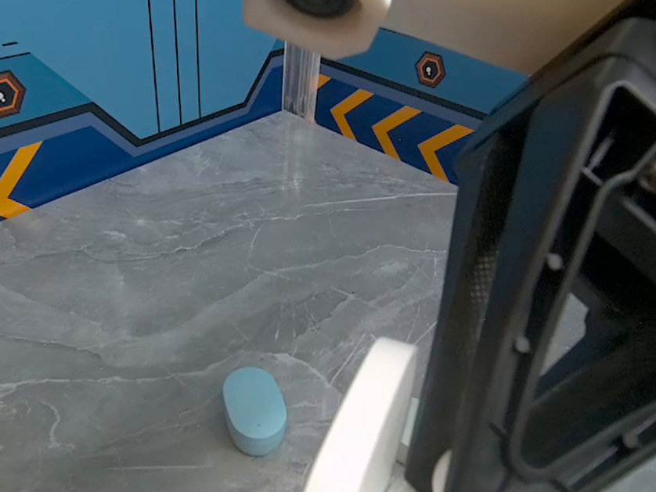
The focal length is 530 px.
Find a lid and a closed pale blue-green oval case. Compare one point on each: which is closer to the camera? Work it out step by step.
Lid: pixel (353, 454), depth: about 8.6 cm
Closed pale blue-green oval case: pixel (255, 411), depth: about 36.5 cm
Depths: 8.6 < 36.5
Closer to the camera: lid
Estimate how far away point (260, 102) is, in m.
0.84
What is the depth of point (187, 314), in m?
0.47
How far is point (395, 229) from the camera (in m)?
0.60
